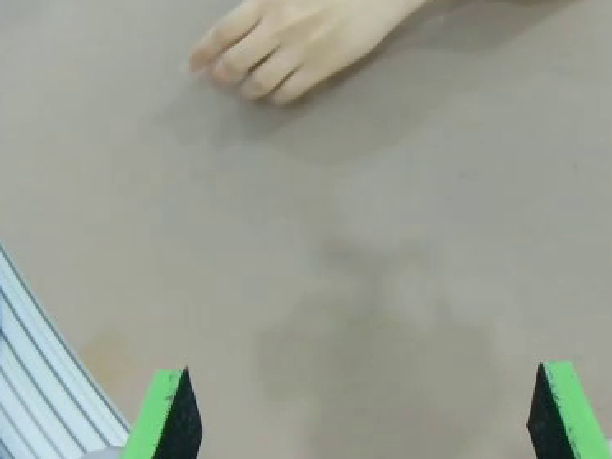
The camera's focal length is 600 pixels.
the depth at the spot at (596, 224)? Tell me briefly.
I'd say 16.4 inches.

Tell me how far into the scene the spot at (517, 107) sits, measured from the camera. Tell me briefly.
Around 17.1 inches.

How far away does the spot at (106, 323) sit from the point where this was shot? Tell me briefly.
It's 17.8 inches away.

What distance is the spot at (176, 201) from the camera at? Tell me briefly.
Roughly 18.0 inches from the viewpoint.

